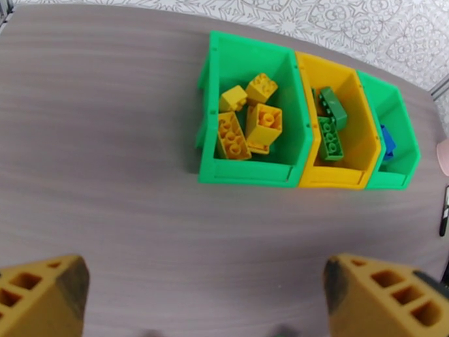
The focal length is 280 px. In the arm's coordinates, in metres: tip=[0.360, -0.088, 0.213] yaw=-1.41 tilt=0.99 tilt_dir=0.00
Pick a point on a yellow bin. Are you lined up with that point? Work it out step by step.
Yellow bin: pixel (350, 178)
Where the gripper would land if lowered straight down: (156, 275)
Offset right in the picture ≈ 0.244 m
Offset up in the picture ≈ 0.110 m
Picture right, in the arm's axes = (cos(yaw), sin(yaw)) = (cos(-1.41), sin(-1.41)) = (0.160, -0.987)
Picture up, in the arm's axes = (-sin(yaw), cos(yaw)) = (0.987, 0.160)
Move = offset right · picture right + offset up · picture up = 0.244 · (0.160, -0.987) + 0.110 · (0.987, 0.160) = (0.148, -0.223) m
New position = tip + move = (0.360, -0.088) + (0.148, -0.223) = (0.508, -0.311) m
Length of the move = √(0.148² + (-0.223)²) = 0.268 m
Lined up (within 0.02 m)? 0.268 ≥ 0.02, so no
